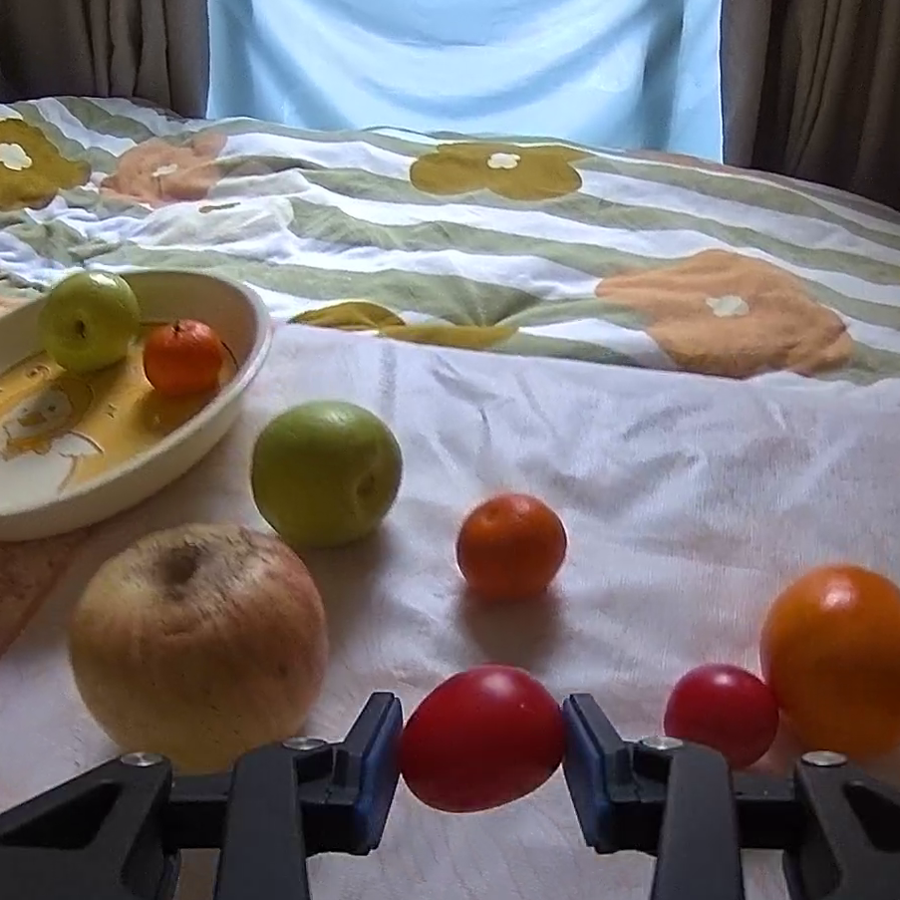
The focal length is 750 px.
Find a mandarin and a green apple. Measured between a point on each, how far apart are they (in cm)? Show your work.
Mandarin: at (511, 546), depth ≈ 23.8 cm
Green apple: at (325, 472), depth ≈ 24.4 cm
Difference across the image ≈ 6.6 cm
Depth difference = 24.4 - 23.8 = 0.6 cm
Total distance = √(difference across the image² + depth difference²) = √(6.6² + 0.6²) = 6.6 cm
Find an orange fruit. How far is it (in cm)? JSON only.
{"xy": [851, 659], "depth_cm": 18.7}
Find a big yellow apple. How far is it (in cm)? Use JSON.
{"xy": [198, 639], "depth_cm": 16.8}
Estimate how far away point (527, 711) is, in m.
0.129
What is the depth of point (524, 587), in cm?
24.1
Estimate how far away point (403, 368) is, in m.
0.348
